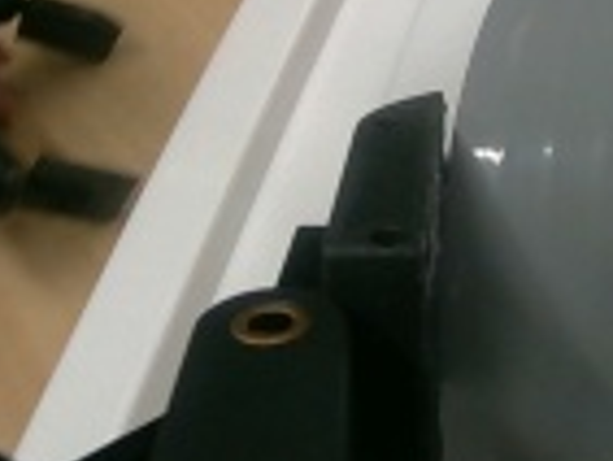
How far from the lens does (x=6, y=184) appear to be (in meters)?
0.344

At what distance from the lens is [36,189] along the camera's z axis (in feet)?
1.171

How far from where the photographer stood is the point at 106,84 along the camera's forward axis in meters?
0.434

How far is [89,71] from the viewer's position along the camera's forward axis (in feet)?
1.451

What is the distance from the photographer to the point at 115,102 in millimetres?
427
